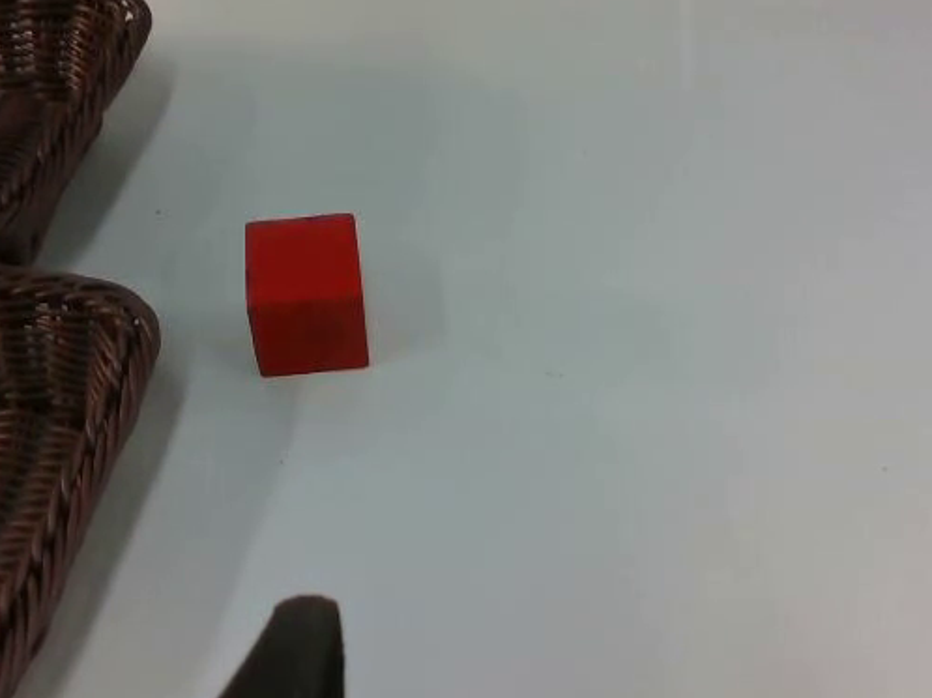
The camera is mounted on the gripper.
The red cube near (304, 292) — how wide is it in reality, in inches? Reply in plain English.
=> roughly 1.8 inches
Can you estimate how long the red cube near (304, 292) is, in inches? Reply in plain English.
=> Maybe 2.6 inches.
Depth to the red cube near (304, 292), please. Answer in inches. Reply in plain English.
=> Maybe 18.2 inches.
